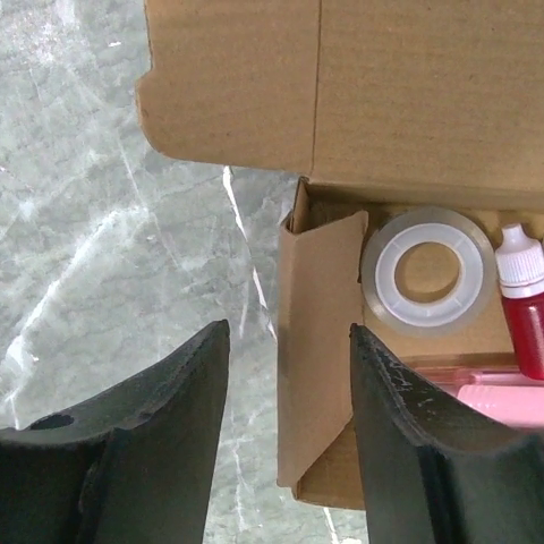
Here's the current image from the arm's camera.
With respect to the gripper's fingertips, which is farther: the tape roll at 425,226 or the red bottle at 532,303?
Answer:
The red bottle
Straight-line from the fingertips, is the box at 509,110 at most 6 centimeters away? Reply YES or NO.
Answer:
NO
